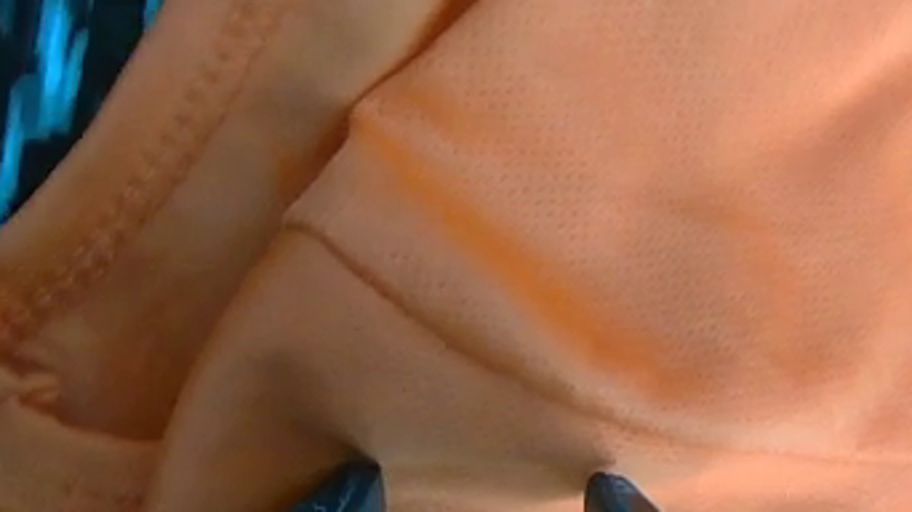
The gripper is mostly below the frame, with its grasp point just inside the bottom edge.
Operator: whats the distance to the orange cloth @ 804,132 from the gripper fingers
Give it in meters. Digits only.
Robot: 0.068
